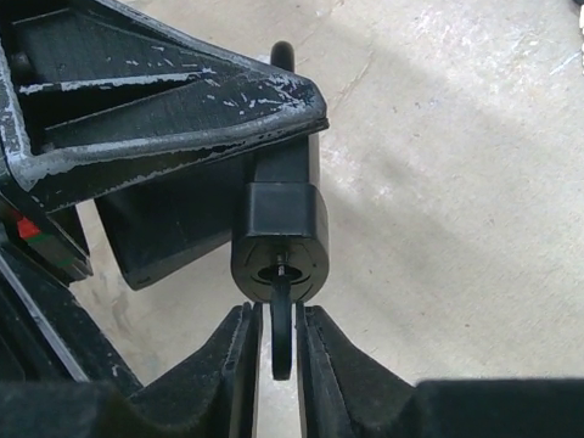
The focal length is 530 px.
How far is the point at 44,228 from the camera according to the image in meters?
0.141

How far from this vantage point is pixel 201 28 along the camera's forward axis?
0.318m

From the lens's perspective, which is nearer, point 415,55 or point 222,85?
point 222,85

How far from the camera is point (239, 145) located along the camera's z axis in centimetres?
14.4

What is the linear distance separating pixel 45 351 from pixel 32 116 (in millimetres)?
236

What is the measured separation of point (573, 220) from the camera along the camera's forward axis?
22.8cm

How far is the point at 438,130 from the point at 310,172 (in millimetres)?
126

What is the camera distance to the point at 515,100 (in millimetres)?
244

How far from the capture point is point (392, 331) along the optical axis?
0.248 m

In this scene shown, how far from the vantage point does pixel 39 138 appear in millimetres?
130

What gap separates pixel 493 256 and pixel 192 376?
7.24 inches

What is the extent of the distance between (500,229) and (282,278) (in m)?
0.128

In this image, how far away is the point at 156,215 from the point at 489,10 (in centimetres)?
18.8

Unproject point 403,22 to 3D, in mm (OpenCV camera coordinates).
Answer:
(57, -101, 271)

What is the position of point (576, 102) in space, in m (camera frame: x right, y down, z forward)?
(0.127, -0.052, 0.235)

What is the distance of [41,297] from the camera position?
335 millimetres

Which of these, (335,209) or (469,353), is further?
(335,209)

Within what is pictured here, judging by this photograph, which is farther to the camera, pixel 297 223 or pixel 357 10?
pixel 357 10

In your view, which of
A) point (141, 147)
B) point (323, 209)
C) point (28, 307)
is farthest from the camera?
point (28, 307)

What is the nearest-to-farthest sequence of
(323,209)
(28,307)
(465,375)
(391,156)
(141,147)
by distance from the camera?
(141,147), (323,209), (465,375), (391,156), (28,307)

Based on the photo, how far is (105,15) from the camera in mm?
150

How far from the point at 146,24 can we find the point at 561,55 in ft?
0.621

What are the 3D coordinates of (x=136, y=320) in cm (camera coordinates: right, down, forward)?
(-8.9, 5.8, 30.2)
